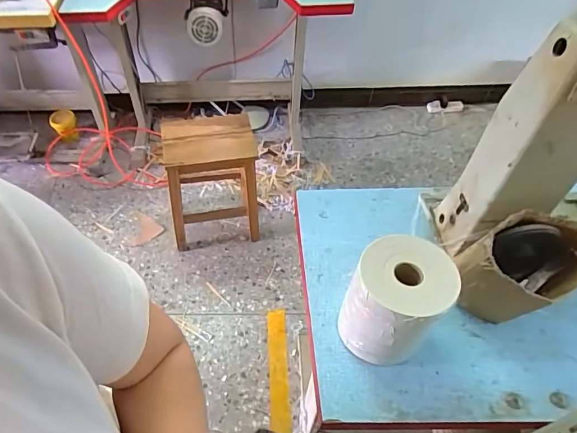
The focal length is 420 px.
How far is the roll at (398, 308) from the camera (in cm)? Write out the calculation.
Edges: (437, 245), (347, 350)
Real span ≈ 20.9 cm
Apparent span = √((437 - 347)² + (350 - 245)²) = 138 px
Distance = focal length · real span / apparent span = 420 · 20.9 / 138 = 63.6 cm
